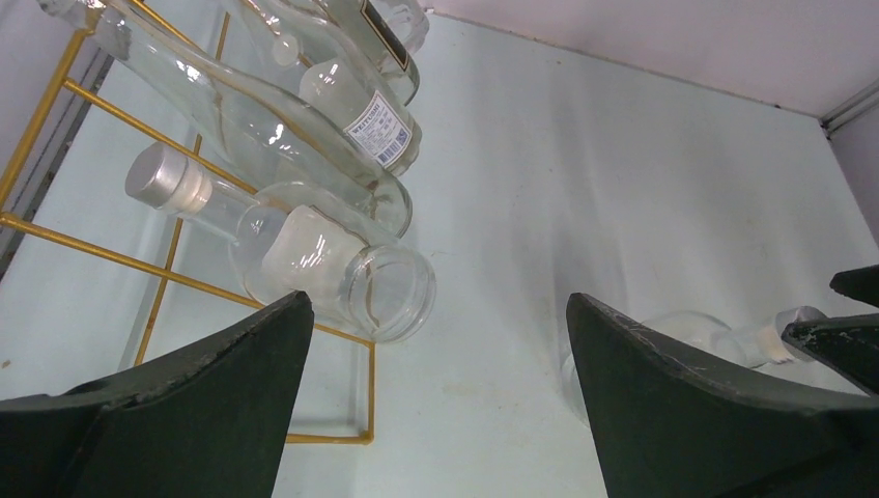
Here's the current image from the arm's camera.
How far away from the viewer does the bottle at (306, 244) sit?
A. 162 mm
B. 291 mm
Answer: B.
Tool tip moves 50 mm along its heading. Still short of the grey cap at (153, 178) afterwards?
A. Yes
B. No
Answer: A.
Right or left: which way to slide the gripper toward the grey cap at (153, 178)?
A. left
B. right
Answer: A.
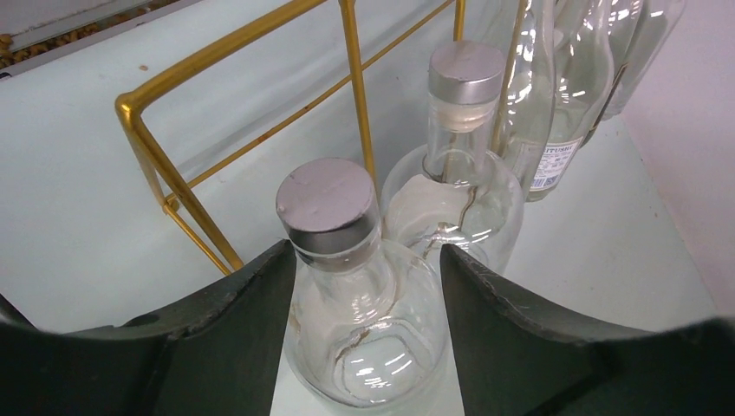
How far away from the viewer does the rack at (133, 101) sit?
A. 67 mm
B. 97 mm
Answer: B.
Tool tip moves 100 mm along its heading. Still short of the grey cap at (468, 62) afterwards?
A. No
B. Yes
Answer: A.
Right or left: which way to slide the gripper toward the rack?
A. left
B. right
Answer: A.
